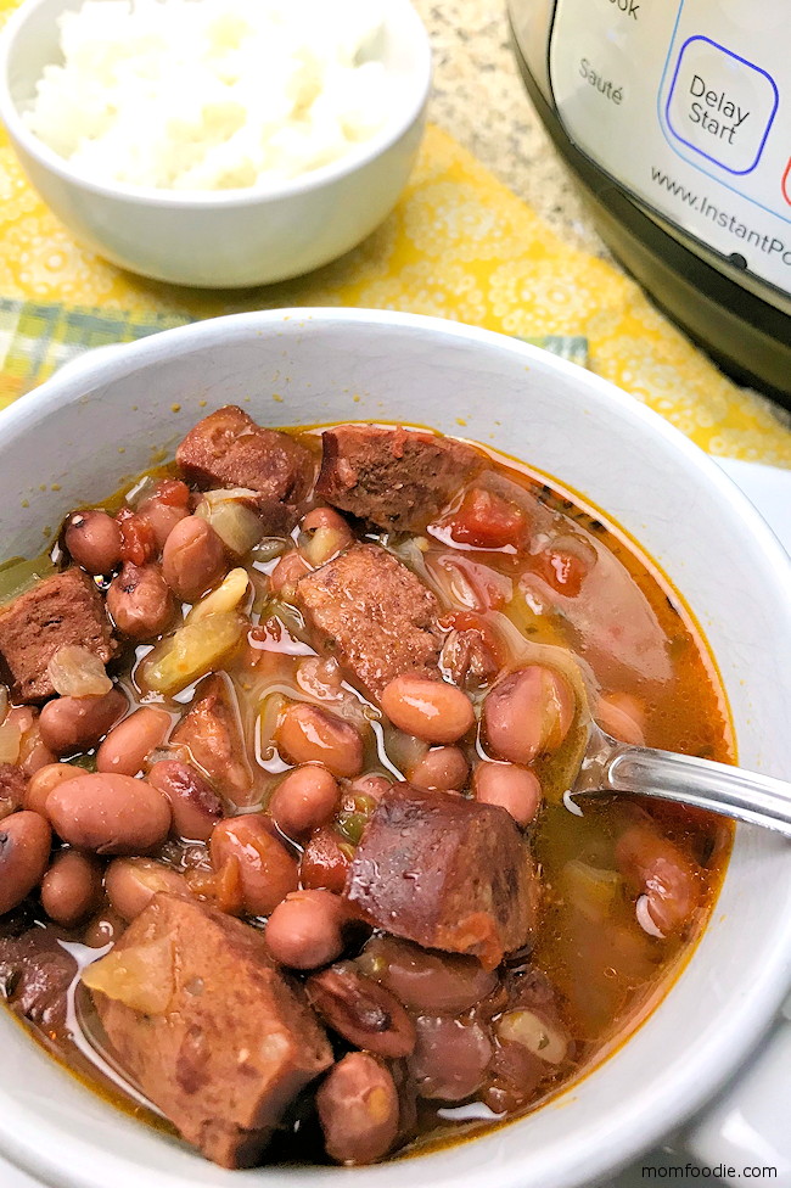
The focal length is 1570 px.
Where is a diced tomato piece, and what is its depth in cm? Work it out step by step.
Position in the image: (487, 521)
Edges: (453, 515), (525, 527)
Apparent span = √((525 - 453)² + (527 - 515)²) = 73 px
Actual span ≈ 1.1 cm
Depth = focal length × actual span / apparent span = 1570 × 1.1 / 73 = 23.7 cm
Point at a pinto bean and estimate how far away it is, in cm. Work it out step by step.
Position in the image: (427, 976)
Edges: (360, 956), (491, 993)
Apparent span = √((491 - 360)² + (993 - 956)²) = 136 px
Actual span ≈ 1.7 cm
Depth = focal length × actual span / apparent span = 1570 × 1.7 / 136 = 19.6 cm
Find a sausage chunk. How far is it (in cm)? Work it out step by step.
Position in the image: (207, 1026)
Edges: (141, 912), (270, 1131)
Apparent span = √((270 - 141)² + (1131 - 912)²) = 254 px
Actual span ≈ 3.0 cm
Depth = focal length × actual span / apparent span = 1570 × 3.0 / 254 = 18.5 cm
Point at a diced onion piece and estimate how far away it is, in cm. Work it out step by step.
Position in the image: (190, 653)
Edges: (142, 684), (243, 618)
Apparent span = √((243 - 142)² + (684 - 618)²) = 121 px
Actual span ≈ 1.7 cm
Depth = focal length × actual span / apparent span = 1570 × 1.7 / 121 = 22.1 cm
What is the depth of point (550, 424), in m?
0.235
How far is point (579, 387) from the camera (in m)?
0.225
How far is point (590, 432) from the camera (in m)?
0.230
